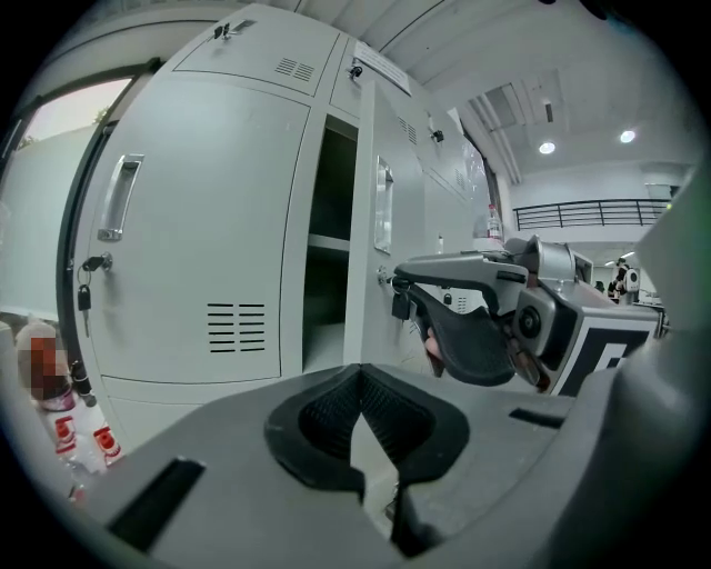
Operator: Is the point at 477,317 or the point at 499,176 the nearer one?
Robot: That's the point at 477,317.
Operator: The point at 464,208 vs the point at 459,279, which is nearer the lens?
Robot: The point at 459,279 is closest.
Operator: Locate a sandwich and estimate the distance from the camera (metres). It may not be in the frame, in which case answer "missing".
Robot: missing
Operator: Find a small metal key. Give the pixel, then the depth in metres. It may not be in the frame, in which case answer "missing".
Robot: 401,303, 0.161 metres
